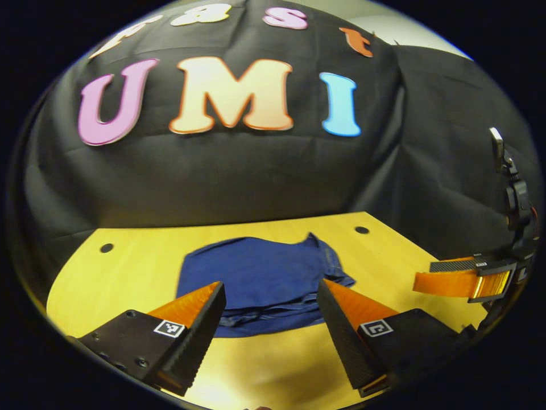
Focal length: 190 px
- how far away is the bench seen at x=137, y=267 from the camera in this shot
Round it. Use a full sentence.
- The distance from the camera to the bench seen at x=137, y=267 is 0.33 m.
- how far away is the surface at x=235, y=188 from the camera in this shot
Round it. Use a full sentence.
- The distance from the camera to the surface at x=235, y=188 is 0.53 m.
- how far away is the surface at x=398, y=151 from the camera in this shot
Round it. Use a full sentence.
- The distance from the camera to the surface at x=398, y=151 is 0.70 m.
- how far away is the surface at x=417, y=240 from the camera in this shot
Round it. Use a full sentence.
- The distance from the camera to the surface at x=417, y=240 is 0.68 m.
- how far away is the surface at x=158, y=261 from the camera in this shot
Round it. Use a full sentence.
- The distance from the camera to the surface at x=158, y=261 is 0.37 m.
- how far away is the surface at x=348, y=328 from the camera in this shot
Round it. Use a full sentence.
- The distance from the camera to the surface at x=348, y=328 is 0.07 m.
